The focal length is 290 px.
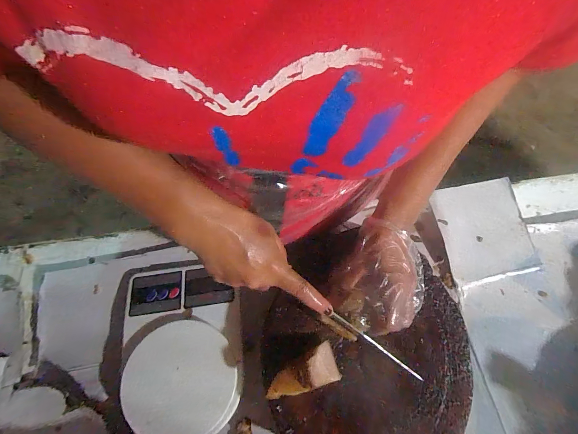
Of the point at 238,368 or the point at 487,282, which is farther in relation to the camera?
the point at 487,282

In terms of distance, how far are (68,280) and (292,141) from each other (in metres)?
0.43

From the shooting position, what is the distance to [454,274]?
423mm

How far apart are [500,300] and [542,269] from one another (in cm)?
8.0

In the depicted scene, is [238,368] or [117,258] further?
[117,258]

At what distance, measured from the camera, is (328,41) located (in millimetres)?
141

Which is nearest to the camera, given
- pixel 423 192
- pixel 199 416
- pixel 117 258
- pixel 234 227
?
pixel 234 227

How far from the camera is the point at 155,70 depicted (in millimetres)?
149

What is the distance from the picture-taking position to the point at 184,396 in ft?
1.17

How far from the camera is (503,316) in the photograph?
40.0 cm

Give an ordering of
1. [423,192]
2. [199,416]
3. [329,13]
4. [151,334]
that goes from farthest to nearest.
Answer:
[151,334] > [199,416] > [423,192] > [329,13]

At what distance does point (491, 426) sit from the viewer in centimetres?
35.4

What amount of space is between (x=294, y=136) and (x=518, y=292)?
1.421 feet

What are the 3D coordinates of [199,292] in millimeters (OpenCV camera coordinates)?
(-123, 106, 418)

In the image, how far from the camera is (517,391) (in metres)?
0.37

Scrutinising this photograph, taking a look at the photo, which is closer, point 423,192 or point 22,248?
point 423,192

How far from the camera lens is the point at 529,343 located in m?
0.39

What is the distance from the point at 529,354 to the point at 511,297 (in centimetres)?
7.7

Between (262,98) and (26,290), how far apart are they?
1.590 ft

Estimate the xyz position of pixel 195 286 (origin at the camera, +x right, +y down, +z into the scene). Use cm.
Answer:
(-13.1, 9.8, 42.1)

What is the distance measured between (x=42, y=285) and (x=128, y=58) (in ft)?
1.42

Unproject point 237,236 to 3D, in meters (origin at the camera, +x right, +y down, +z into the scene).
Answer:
(-0.047, 0.018, 0.277)

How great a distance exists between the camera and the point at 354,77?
149mm
